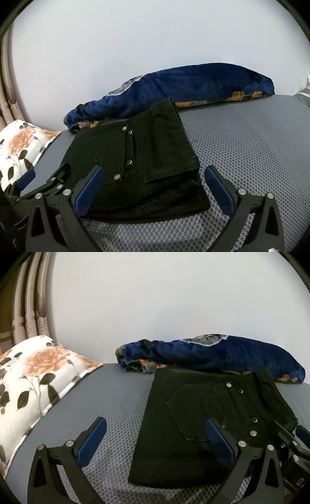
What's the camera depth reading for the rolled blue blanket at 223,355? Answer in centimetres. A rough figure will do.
approx. 27 centimeters
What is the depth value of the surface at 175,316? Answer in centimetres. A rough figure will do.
approx. 35 centimeters
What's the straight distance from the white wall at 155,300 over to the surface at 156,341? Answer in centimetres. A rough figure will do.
approx. 15 centimeters
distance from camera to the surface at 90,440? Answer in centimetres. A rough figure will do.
approx. 8 centimeters
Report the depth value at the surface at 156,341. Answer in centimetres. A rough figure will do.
approx. 34 centimeters
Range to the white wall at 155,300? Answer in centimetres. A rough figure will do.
approx. 34 centimeters
